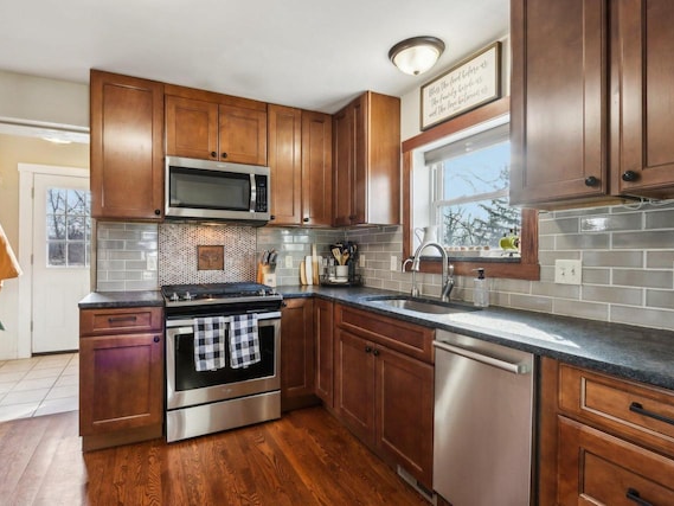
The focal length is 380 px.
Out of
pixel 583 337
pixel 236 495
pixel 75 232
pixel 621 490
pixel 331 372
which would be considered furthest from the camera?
pixel 75 232

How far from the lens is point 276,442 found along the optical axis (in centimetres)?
234

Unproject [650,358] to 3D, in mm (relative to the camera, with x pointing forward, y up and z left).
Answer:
(1110, -300, -892)

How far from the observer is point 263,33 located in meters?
2.00

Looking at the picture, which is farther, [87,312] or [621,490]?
[87,312]

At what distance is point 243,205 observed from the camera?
9.10 ft

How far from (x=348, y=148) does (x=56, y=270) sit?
11.6 ft

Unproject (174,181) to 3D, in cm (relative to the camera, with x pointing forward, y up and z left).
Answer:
(255, 49, 112)

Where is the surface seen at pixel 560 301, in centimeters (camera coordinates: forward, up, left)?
(181, -23, -105)

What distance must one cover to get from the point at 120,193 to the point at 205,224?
0.66 metres

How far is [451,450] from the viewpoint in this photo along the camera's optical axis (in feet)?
5.26

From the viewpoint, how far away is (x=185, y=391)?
92.5 inches

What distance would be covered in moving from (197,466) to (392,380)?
47.2 inches

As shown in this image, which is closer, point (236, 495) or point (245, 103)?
point (236, 495)

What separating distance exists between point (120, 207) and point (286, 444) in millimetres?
1876

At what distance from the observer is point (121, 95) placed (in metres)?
2.45

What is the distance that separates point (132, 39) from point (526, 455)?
2.67 m

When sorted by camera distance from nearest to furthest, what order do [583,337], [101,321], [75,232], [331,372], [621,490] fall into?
[621,490] < [583,337] < [101,321] < [331,372] < [75,232]

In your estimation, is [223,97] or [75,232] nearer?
[223,97]

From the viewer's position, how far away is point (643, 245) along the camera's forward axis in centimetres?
152

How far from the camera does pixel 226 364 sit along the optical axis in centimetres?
245

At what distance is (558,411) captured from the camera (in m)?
1.22

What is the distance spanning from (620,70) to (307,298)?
6.95ft
